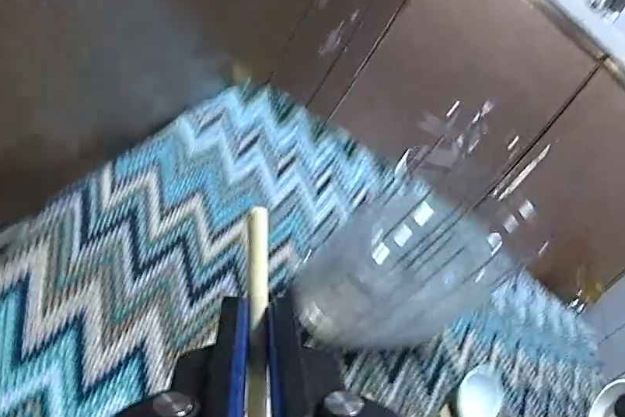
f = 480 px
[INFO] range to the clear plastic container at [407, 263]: 0.267m
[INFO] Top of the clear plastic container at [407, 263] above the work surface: 0.131m
